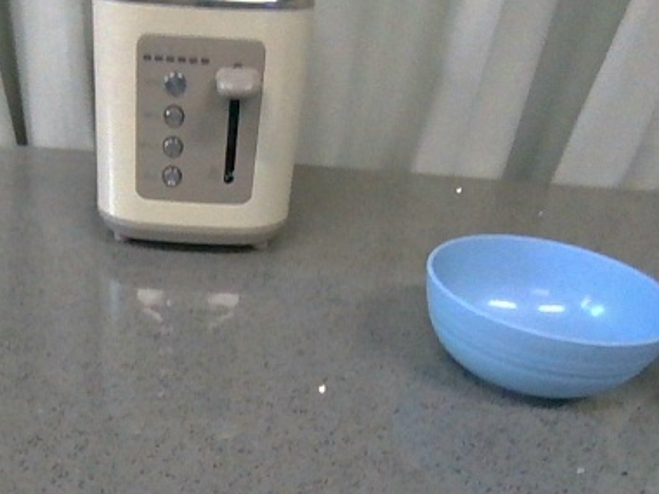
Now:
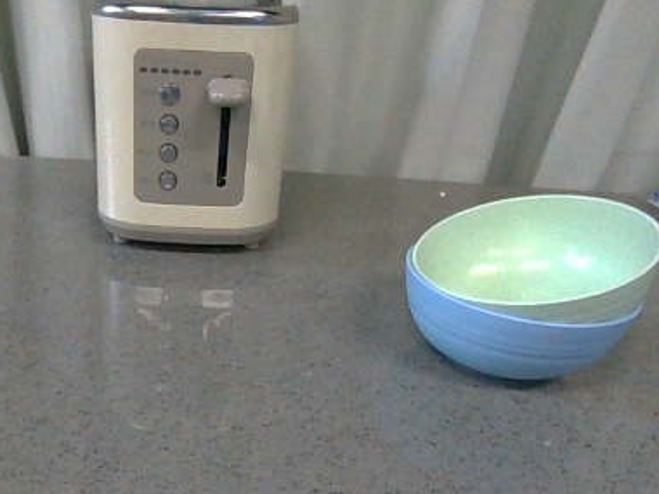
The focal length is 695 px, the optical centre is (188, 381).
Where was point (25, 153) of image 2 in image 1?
[22, 142]
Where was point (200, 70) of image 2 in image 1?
[207, 58]
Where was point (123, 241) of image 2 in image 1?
[125, 240]
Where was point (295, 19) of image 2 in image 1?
[310, 5]
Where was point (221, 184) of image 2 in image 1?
[228, 181]
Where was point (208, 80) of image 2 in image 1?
[217, 70]
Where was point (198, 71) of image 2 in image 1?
[206, 60]
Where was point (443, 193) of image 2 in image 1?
[459, 189]
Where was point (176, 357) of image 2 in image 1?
[179, 370]
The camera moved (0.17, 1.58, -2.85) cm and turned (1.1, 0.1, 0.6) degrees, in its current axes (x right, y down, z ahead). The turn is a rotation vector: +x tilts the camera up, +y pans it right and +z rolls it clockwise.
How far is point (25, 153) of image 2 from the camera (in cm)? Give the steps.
In image 1: (22, 142)
Lens distortion: small
Corrected for the turn = (22, 142) rotated by (-1.1, -0.1, -0.6) degrees = (19, 158)
Disparity in x = 19 − 25 = -6 px, too small to triangulate
Depth ≈ 80.8 cm
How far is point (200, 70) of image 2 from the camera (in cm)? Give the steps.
In image 1: (207, 58)
Lens distortion: small
Corrected for the turn = (207, 58) rotated by (-1.1, -0.1, -0.6) degrees = (202, 74)
Disparity in y = 74 − 70 = 4 px, too small to triangulate
Depth ≈ 48.6 cm
